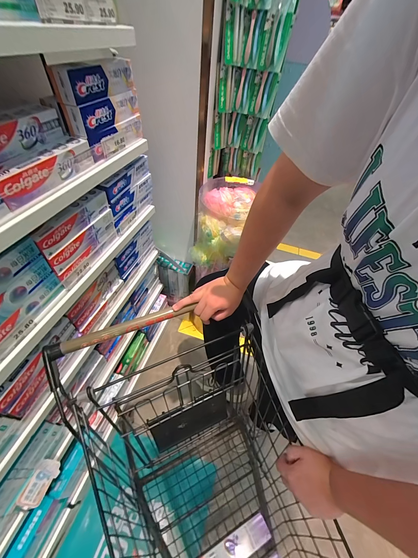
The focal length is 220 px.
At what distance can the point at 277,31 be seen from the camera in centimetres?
60.5

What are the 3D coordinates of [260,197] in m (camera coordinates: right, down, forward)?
(0.090, -0.142, 0.386)

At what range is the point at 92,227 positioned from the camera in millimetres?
585

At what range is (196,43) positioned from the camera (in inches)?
24.65

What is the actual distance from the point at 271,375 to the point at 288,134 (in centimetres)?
48.0

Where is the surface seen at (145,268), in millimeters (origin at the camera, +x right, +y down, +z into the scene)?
(-276, -45, 969)

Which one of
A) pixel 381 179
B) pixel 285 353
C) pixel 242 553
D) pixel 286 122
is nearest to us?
pixel 381 179

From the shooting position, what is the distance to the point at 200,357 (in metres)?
1.371

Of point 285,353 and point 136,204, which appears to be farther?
point 136,204

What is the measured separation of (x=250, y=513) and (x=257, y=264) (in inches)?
28.59

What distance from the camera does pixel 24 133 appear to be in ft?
1.378

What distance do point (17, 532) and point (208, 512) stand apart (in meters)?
0.549

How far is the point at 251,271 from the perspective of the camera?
1.608ft

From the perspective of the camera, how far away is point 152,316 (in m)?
0.509

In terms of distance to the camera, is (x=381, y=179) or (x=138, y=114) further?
(x=138, y=114)

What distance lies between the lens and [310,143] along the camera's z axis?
253 mm

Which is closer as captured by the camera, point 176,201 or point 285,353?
point 285,353

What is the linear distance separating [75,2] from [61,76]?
0.370 feet

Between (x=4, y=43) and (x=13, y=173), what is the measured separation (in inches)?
6.67

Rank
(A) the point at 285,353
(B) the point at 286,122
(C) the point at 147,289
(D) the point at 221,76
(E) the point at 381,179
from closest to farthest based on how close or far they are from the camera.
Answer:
(E) the point at 381,179, (B) the point at 286,122, (A) the point at 285,353, (D) the point at 221,76, (C) the point at 147,289

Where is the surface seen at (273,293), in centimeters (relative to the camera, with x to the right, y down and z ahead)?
(15.3, 3.5, 53.0)

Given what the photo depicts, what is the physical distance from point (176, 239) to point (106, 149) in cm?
65.0

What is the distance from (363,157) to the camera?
0.247 metres
